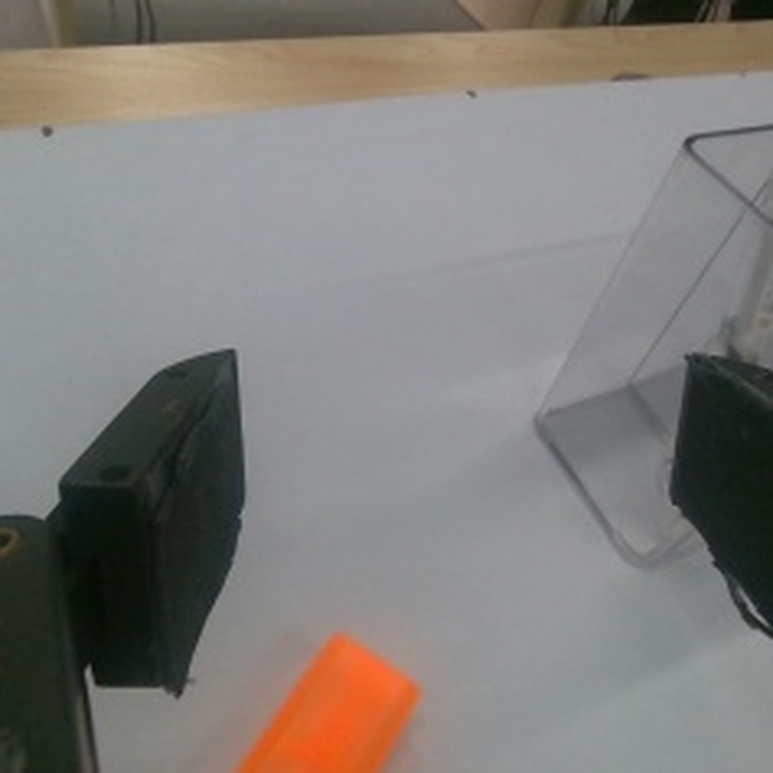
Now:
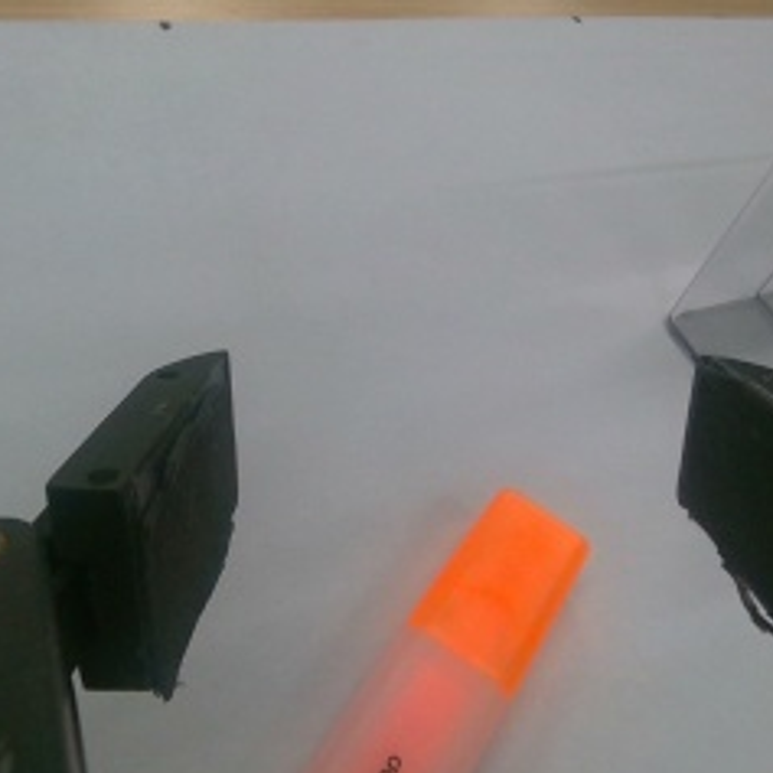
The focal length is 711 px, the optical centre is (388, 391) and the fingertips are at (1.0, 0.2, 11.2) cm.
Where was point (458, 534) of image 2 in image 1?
[295, 677]
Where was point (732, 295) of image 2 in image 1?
[603, 386]
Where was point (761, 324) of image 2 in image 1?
[632, 416]
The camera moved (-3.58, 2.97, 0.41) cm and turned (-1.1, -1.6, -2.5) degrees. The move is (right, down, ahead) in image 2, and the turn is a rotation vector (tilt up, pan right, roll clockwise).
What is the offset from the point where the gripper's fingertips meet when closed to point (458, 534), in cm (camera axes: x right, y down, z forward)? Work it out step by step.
Match in image 1: (295, 677)
Lens distortion: small
Corrected for the turn = (295, 677) rotated by (1.1, 1.6, 2.5) degrees = (304, 656)
Parallax in x = 304 - 458 = -154 px
Pixels from centre = 304 - 388 = -84 px
Depth = (focal length * move right - pixels from centre * move ahead) / parallax = (711 * (-3.58) - (-84) * 0.41) / (-154) = (-2545.38 - (-34.44)) / (-154) = -2510.94 / (-154) = 16.3 cm
Right of the camera = (x - centre x) * depth / focal length = (458 - 388) * 16.3 / 711 = 1.6 cm
Down from the camera = (y - centre y) * depth / focal length = (534 - 391) * 16.3 / 711 = 3.3 cm
From the fingertips = (right, down, depth) - fingertips = (1.6, 3.3, 16.3) - (1.0, 0.2, 11.2) = (0.6, 3.1, 5.1) cm
Between the fingers? no
